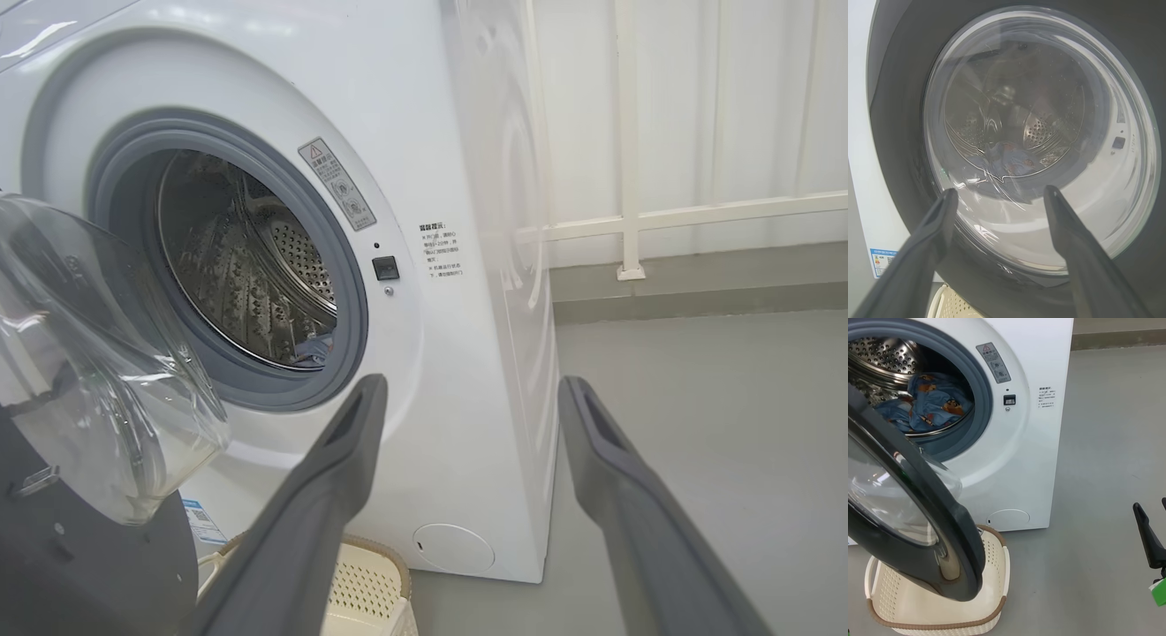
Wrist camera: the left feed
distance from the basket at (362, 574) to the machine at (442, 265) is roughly 39.5 centimeters
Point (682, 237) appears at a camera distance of 108.4 centimeters.
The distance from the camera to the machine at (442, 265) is 35.6 centimeters.
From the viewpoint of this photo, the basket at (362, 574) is 51.6 centimeters away.
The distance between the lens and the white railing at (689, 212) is 97.4 centimeters.
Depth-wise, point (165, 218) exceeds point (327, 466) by 47.2 centimeters.
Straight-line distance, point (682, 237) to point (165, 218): 114.0 centimeters.
